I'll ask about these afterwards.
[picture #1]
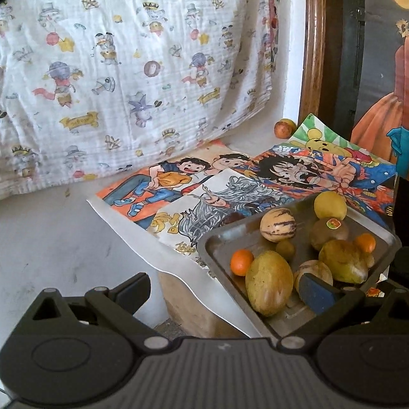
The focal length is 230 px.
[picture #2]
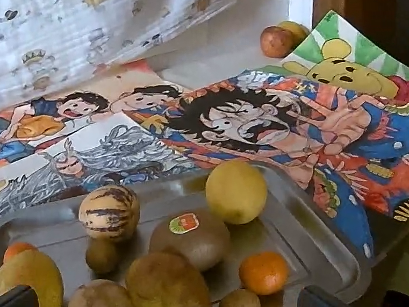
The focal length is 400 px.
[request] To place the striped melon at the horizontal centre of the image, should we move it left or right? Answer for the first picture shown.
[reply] left
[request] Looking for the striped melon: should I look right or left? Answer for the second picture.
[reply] left
